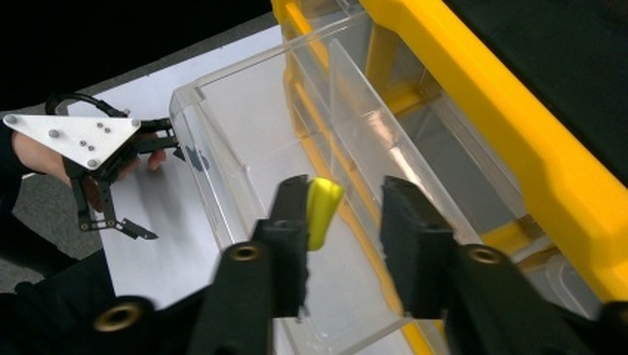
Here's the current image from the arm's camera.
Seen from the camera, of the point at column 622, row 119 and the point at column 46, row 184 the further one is the point at column 46, row 184.
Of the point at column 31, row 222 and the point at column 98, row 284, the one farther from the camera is the point at column 31, row 222.
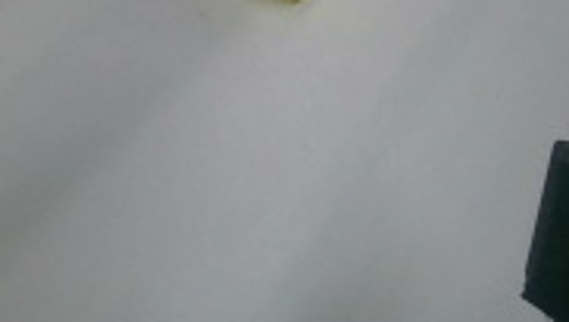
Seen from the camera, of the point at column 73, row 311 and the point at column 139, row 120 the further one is the point at column 139, row 120.
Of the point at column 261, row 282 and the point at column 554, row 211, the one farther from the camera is the point at column 261, row 282.
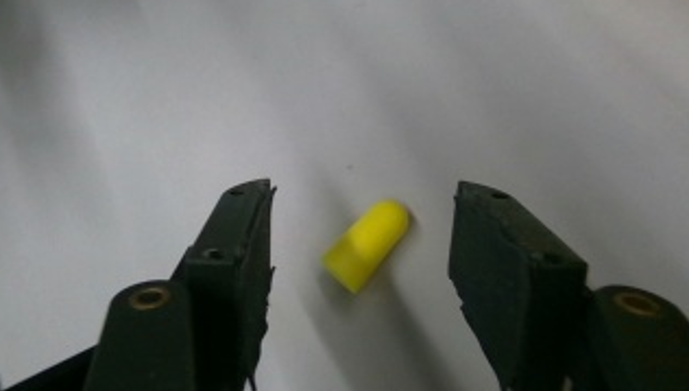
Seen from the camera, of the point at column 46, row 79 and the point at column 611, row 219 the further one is the point at column 46, row 79.
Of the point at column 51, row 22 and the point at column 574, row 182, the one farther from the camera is the point at column 51, row 22.
